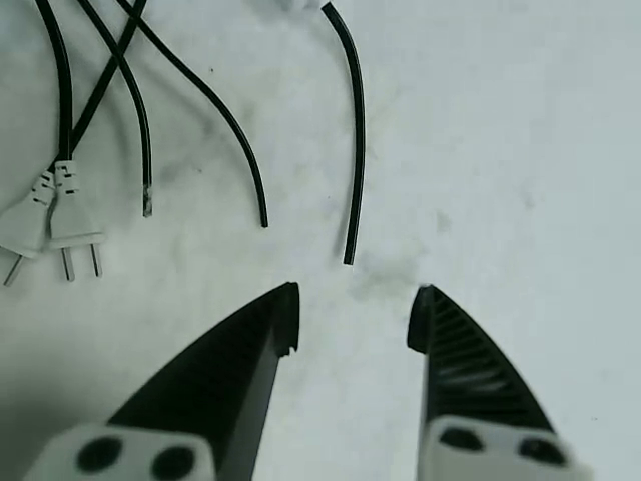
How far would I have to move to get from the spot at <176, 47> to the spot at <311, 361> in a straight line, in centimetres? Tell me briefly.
Best guess: 16.8 cm.
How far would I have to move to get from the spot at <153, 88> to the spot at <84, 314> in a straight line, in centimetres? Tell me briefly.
Best guess: 11.2 cm.
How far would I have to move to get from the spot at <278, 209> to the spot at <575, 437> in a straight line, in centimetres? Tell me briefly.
Best guess: 20.5 cm.
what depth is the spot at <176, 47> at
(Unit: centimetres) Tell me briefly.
22.1 cm, roughly.
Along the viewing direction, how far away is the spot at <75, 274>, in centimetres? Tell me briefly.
Depth: 21.3 cm.
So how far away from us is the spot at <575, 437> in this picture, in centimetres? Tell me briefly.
The depth is 25.1 cm.
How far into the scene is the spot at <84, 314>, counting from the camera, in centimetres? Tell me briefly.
About 21.4 cm.
